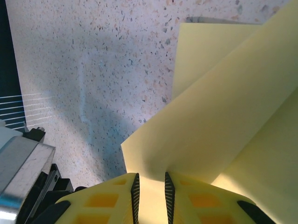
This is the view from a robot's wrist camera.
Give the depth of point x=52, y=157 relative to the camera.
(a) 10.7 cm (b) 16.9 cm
a
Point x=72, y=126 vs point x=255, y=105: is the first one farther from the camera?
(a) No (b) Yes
b
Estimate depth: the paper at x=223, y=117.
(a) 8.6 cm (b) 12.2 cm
a
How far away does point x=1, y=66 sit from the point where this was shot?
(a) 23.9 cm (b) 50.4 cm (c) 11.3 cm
b
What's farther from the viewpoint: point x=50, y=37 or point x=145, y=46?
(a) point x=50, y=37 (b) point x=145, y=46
a
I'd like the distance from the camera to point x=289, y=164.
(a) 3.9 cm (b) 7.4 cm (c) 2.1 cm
b
